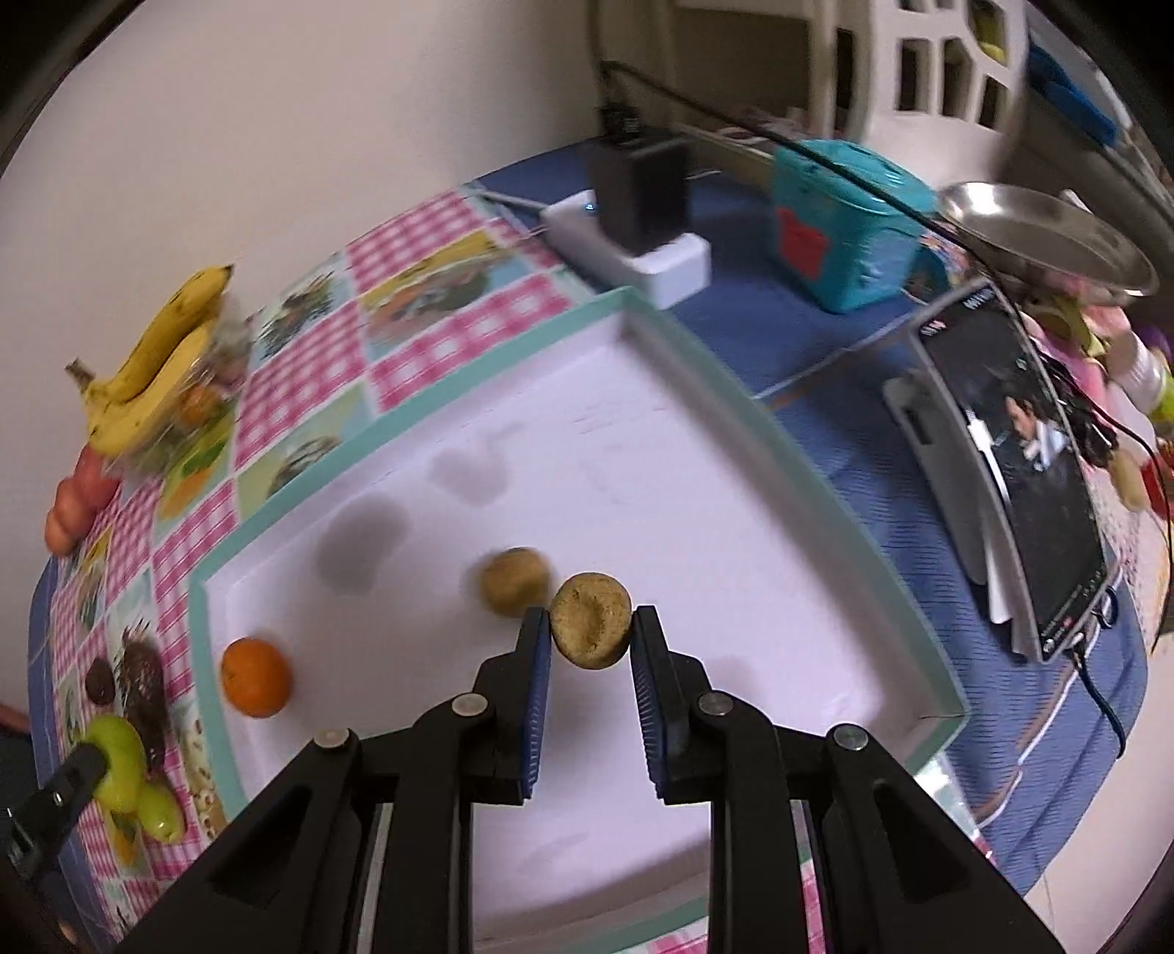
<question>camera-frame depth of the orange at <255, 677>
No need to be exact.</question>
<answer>15 cm</answer>
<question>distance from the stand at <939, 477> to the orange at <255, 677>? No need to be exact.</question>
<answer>31 cm</answer>
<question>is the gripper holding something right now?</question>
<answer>yes, it's got a round tan thing pinched between its jaws.</answer>
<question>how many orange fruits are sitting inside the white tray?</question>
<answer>just one</answer>
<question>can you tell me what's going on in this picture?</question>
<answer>a black gripper is holding a round brownish object over a white tray with a teal rim, with fruit on a checkered cloth to the left and a propped-up phone on the right.</answer>
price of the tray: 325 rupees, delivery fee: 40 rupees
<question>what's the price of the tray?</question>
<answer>the tray costs 325 rupees.</answer>
